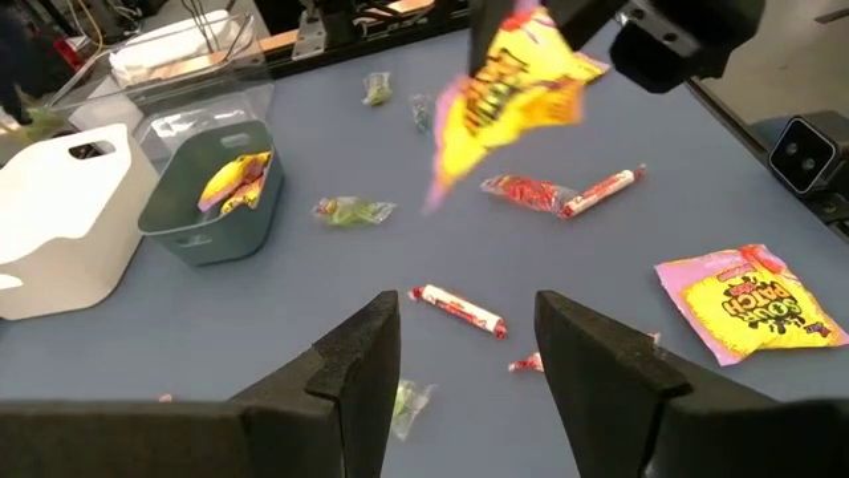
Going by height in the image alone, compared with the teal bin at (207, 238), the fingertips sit lower.
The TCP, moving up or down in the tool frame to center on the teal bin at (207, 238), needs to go 6.7 centimetres down.
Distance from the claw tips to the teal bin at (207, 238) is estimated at 33.1 centimetres.
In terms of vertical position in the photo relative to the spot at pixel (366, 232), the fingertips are further down.
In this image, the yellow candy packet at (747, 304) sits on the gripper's right.
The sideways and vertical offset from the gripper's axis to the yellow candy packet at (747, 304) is 18.4 centimetres right and 6.8 centimetres down.
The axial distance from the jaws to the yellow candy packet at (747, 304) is 13.5 centimetres.
